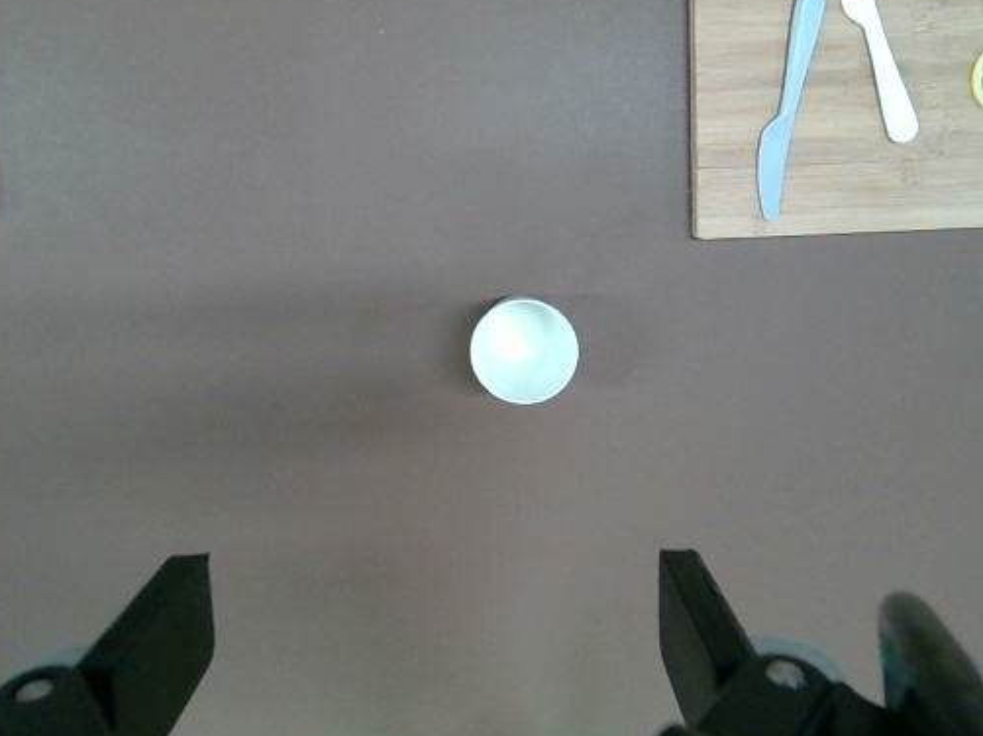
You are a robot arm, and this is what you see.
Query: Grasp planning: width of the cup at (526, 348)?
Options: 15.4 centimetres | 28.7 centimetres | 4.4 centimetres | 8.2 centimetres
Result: 8.2 centimetres
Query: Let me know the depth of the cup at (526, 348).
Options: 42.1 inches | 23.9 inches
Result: 23.9 inches
